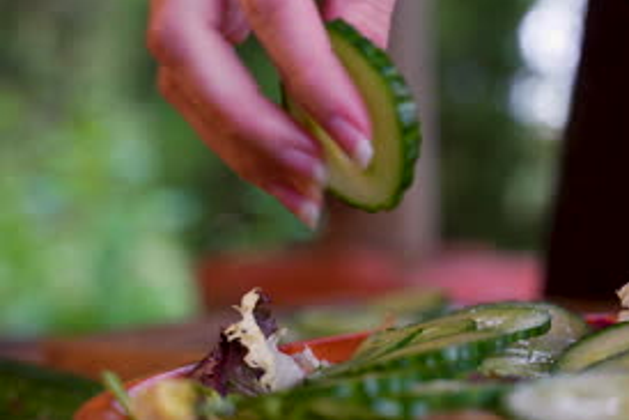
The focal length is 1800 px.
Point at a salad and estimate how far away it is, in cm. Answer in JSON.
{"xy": [588, 386], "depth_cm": 41.6}
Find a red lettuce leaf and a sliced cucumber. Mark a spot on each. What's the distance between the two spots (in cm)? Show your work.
Red lettuce leaf: at (233, 359), depth ~ 50.7 cm
Sliced cucumber: at (623, 405), depth ~ 40.3 cm
Gap in the image plane ~ 10.5 cm
Depth gap = 50.7 - 40.3 = 10.4 cm
Total distance = sqrt(gap in the image plane**2 + depth gap**2) = sqrt(10.5**2 + 10.4**2) = 14.8 cm
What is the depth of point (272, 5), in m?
0.529
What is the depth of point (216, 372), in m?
0.505
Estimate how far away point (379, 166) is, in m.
0.526
